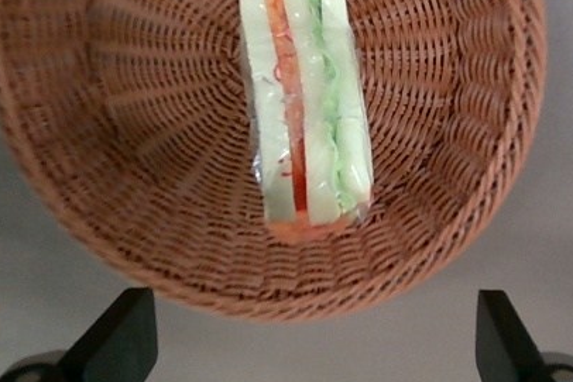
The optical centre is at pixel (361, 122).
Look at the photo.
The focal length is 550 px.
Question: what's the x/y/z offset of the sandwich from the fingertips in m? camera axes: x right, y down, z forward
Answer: -0.015, -0.062, 0.085

